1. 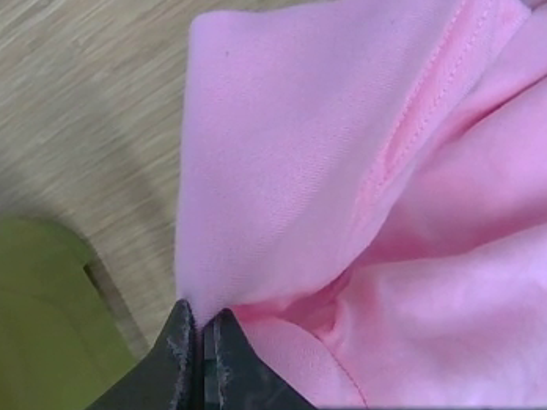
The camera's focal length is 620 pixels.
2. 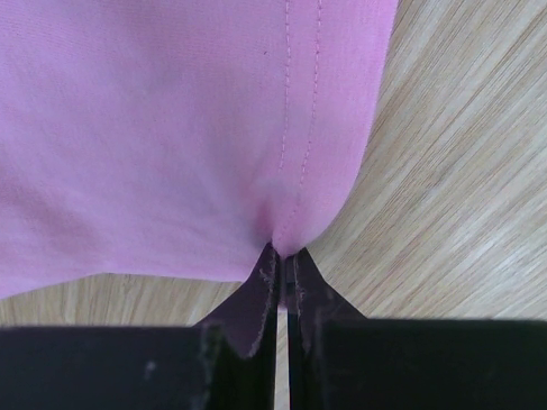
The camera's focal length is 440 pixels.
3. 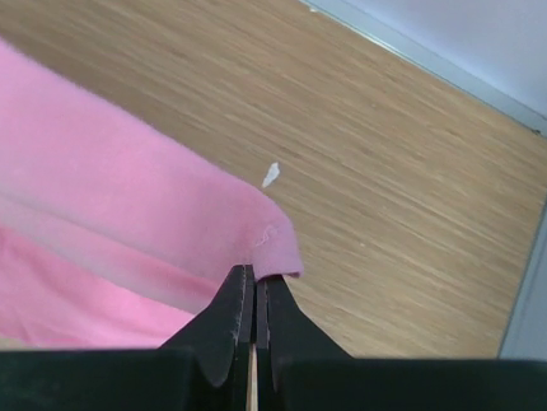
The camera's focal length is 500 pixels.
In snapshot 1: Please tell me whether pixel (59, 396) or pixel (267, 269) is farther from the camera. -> The more distant is pixel (59, 396).
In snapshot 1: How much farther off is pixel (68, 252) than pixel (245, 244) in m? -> Roughly 0.234 m farther from the camera.
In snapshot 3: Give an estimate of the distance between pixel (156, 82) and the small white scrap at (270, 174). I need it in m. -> Somewhere around 0.143 m.
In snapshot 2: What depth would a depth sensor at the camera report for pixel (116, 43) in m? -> The camera is 0.097 m from pixel (116, 43).
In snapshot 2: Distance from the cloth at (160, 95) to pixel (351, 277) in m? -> That's roughly 0.092 m.
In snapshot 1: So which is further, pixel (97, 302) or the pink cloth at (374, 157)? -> Pixel (97, 302) is more distant.
